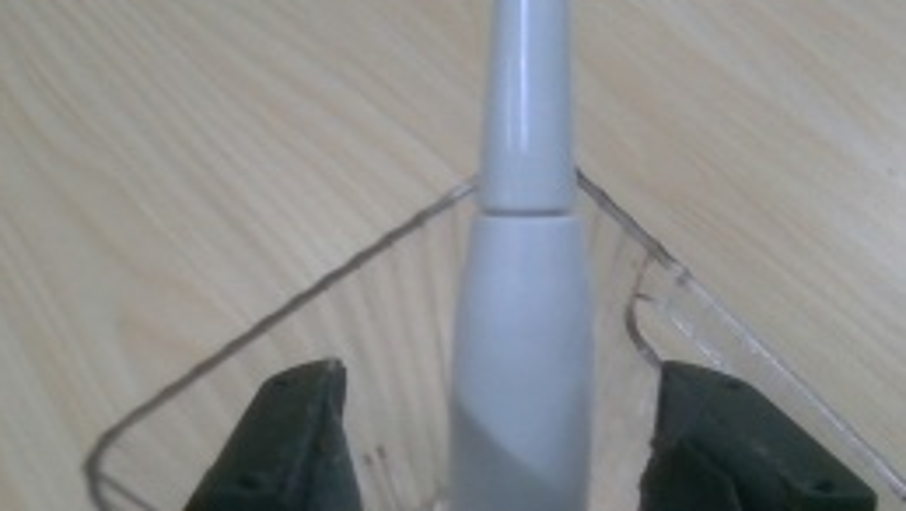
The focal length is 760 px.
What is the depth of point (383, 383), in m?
0.153
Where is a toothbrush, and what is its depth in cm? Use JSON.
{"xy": [519, 372], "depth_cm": 11.4}
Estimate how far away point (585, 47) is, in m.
0.301
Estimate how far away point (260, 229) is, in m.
0.267
